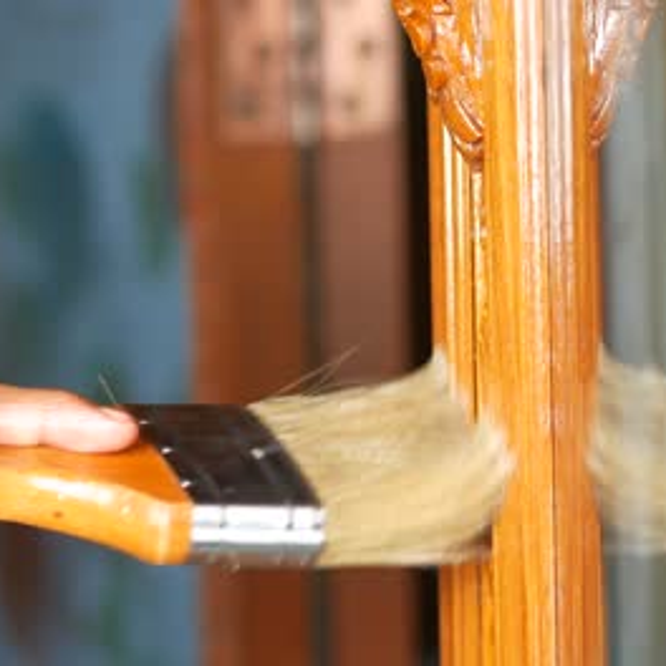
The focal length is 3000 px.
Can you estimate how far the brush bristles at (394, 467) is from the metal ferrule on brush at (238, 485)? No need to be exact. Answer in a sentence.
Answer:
Taking depth into account, the metal ferrule on brush at (238, 485) and the brush bristles at (394, 467) are 0.05 meters apart.
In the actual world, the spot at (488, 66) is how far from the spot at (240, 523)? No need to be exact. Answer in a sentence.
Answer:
Measured point to point, the spot at (488, 66) and the spot at (240, 523) are 0.14 meters apart.
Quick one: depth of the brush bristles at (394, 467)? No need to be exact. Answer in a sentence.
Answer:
In camera coordinates, the brush bristles at (394, 467) have a depth of 0.81 meters.
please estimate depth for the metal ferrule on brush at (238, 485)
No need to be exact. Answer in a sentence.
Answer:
The camera sees the metal ferrule on brush at (238, 485) at a depth of 0.78 meters.
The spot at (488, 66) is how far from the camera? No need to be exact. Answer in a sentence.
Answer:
The z-distance from the camera to the spot at (488, 66) is 0.79 meters.
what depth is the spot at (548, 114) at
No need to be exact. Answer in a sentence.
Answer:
Measured from the camera, the spot at (548, 114) is 0.78 meters away.
